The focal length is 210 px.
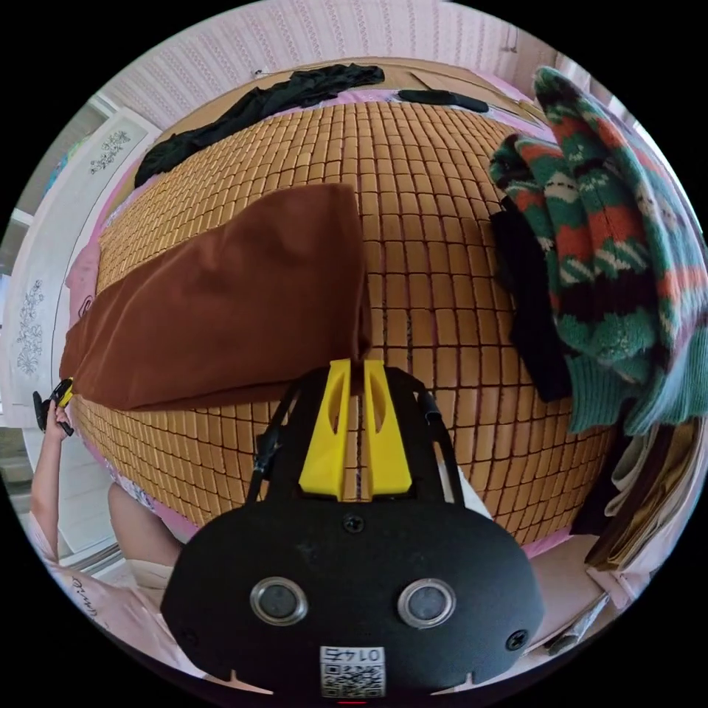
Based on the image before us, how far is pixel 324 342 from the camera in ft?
0.564

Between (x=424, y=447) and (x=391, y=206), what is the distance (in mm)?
219

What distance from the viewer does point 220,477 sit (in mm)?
182

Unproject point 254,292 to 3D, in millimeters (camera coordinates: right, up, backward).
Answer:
(-97, 66, -180)

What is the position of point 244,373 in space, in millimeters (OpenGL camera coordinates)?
(-105, -12, -179)

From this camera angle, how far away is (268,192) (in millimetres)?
195

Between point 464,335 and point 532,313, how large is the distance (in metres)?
0.064

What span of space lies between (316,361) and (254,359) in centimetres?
6.0

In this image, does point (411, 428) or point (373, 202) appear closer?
point (411, 428)

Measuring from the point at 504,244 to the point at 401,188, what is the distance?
0.124 metres

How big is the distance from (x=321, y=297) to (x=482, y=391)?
163 mm

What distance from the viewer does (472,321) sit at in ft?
0.531

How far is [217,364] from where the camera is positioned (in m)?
0.180

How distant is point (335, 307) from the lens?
171 millimetres

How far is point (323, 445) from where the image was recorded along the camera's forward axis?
70 mm

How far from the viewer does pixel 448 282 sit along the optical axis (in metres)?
0.166

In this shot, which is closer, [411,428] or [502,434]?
[411,428]

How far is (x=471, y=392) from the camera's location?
0.158 meters

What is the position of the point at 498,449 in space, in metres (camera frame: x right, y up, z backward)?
(0.132, -0.081, -0.152)

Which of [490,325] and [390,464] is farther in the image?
[490,325]

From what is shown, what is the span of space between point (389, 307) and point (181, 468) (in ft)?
1.039
